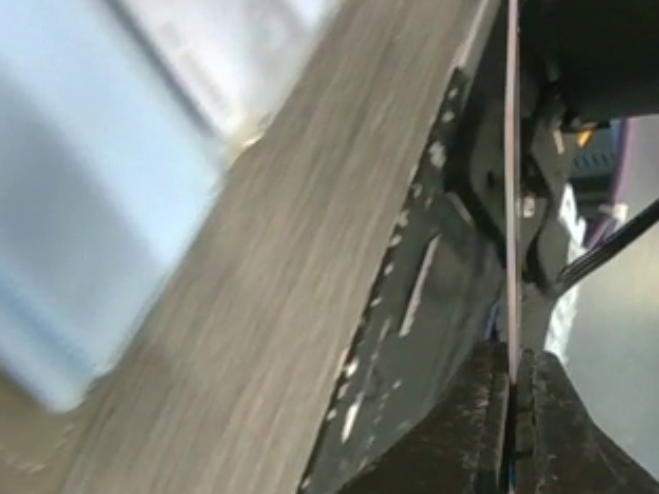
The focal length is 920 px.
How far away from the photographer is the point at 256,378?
0.228 metres

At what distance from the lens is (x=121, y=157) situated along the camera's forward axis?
181mm

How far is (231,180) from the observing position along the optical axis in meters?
0.226

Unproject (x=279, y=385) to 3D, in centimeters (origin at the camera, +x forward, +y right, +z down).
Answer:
(23.4, -1.1, 3.4)

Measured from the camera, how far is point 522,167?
32.8 cm

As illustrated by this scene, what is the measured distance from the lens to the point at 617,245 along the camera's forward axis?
36.1 centimetres

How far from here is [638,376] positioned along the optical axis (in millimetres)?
454

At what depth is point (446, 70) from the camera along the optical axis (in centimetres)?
31.3

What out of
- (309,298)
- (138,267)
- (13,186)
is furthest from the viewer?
(309,298)

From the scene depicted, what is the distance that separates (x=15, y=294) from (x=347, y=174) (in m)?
0.122

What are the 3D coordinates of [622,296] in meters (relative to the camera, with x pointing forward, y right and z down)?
(0.442, 0.147, 0.025)

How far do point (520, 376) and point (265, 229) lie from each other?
123mm

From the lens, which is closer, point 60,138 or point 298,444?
point 60,138

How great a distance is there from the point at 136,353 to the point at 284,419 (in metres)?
0.050

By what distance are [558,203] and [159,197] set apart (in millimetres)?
207

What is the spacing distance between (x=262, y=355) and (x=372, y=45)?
10.4cm

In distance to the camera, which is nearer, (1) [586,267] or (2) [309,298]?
(2) [309,298]

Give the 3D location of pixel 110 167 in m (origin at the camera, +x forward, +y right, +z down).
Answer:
(0.178, -0.038, -0.014)

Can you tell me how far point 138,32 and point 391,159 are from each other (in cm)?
11.0

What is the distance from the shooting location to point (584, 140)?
38.9 centimetres

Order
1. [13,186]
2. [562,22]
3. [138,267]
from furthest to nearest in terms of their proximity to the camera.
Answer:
[562,22]
[138,267]
[13,186]

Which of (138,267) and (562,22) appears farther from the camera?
(562,22)

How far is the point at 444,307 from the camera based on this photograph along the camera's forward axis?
0.302 meters
